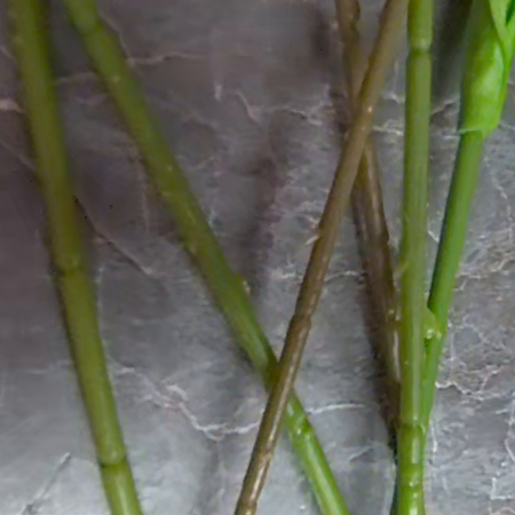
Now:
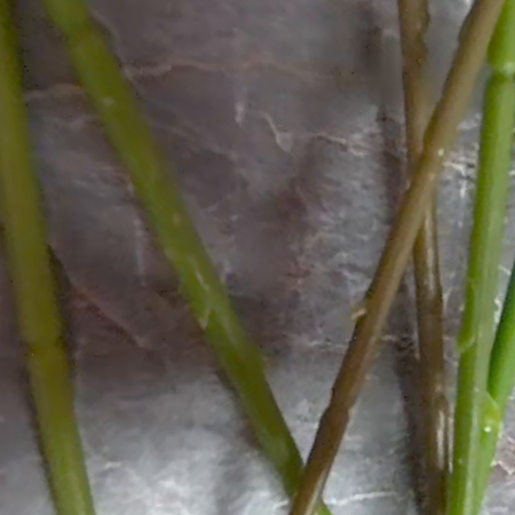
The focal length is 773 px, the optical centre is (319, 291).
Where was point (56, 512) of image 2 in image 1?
[85, 408]
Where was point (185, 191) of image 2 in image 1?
[178, 152]
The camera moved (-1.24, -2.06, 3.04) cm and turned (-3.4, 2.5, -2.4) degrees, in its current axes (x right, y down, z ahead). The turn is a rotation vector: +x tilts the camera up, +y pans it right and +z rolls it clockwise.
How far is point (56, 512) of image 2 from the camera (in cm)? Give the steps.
Match in image 1: (85, 408)
Lens distortion: small, but non-square pixels can throw off triangulation
Depth: about 11.1 cm
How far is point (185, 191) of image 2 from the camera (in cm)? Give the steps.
Match in image 1: (178, 152)
Lens distortion: small, but non-square pixels can throw off triangulation
Depth: about 11.3 cm
